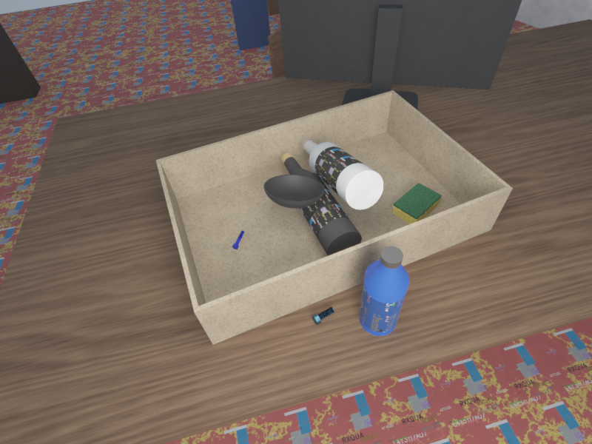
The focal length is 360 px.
From the camera, how far is the surface at (214, 137)? A rough figure will do. Roughly 104 cm.
Need depth of the monitor seen at (396, 42) from the camera. A rough figure will do. Depth: 91 cm.
How far does the bolt seen at (322, 315) lie from the point of view of this shot? A rough figure will do. It's 64 cm away.
From the camera's point of view, is the surface at (306, 413) or the bottle seen at (345, 174) farther away? The surface at (306, 413) is the farther one.
If I'm looking through this camera, how far away is the surface at (384, 275)? A rough figure will do. Maybe 52 cm.
Along the camera's viewing axis, how much farther is the surface at (234, 173) than the surface at (355, 199)? A rough figure will do. 24 cm, approximately.
So is the surface at (225, 158) further from the camera than 56 cm, would you say? (yes/no) yes
depth from camera for the surface at (329, 204)
A rough figure will do. Looks like 73 cm.
